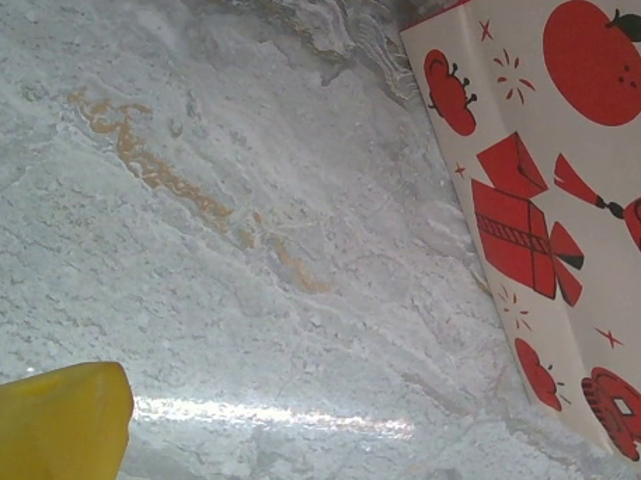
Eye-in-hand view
How far apart are the fingertips and the paper bag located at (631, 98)? Use mm.
103
